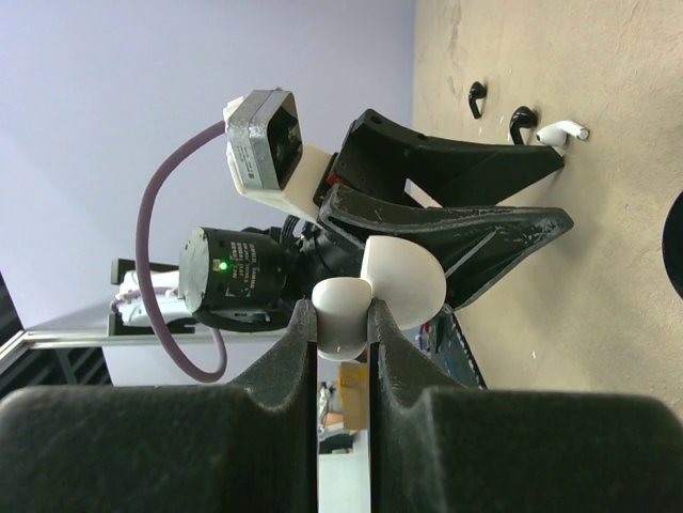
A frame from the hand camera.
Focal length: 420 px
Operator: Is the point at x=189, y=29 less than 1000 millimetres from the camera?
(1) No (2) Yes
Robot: 2
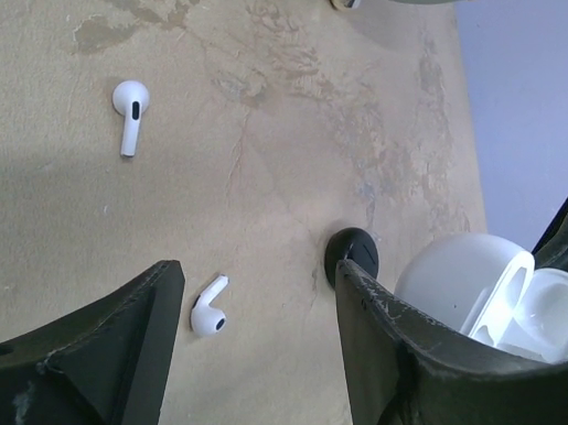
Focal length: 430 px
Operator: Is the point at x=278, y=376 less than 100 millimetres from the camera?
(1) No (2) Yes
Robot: 1
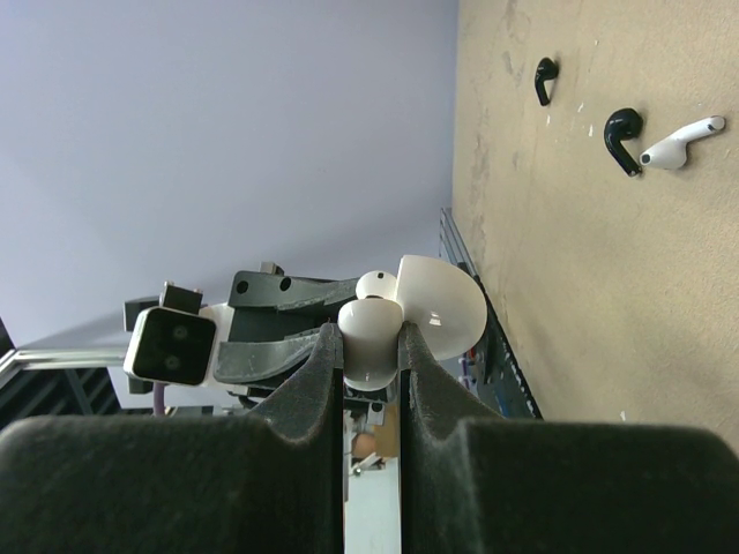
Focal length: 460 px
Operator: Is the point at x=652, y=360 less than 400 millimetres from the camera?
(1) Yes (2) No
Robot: 1
